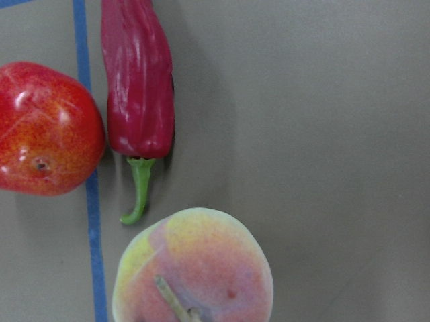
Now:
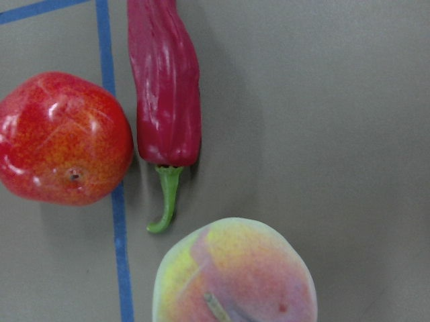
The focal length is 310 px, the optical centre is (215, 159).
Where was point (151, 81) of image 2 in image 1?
[122, 73]
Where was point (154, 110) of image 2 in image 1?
[124, 101]
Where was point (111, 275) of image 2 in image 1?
[84, 266]
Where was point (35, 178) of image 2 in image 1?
[2, 167]
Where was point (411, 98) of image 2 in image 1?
[379, 94]
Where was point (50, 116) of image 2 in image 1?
[16, 105]
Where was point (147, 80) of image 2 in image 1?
[118, 72]
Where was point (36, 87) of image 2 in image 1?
[3, 76]
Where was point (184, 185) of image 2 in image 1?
[157, 177]
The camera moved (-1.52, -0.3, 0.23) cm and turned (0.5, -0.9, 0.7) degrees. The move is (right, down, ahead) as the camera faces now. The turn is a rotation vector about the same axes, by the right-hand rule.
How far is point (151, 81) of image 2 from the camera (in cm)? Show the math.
In image 1: (122, 73)
Lens distortion: small
With the camera's turn undone = (122, 73) rotated by (-0.5, 0.9, -0.7) degrees = (126, 77)
Parallax in x = 126 − 151 = -25 px
Pixels from centre = 126 − 215 = -89 px
Depth = (focal length × move right − pixels from centre × move ahead) / parallax = (310 × (-1.52) − (-89) × 0.23) / (-25) = (-471.2 − (-20.47)) / (-25) = -450.73 / (-25) = 18.0 cm
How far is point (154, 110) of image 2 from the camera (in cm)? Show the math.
In image 1: (124, 101)
Lens distortion: small
With the camera's turn undone = (124, 101) rotated by (-0.5, 0.9, -0.7) degrees = (129, 105)
Parallax in x = 129 − 154 = -25 px
Pixels from centre = 129 − 215 = -86 px
Depth = (focal length × move right − pixels from centre × move ahead) / parallax = (310 × (-1.52) − (-86) × 0.23) / (-25) = (-471.2 − (-19.78)) / (-25) = -451.42 / (-25) = 18.1 cm
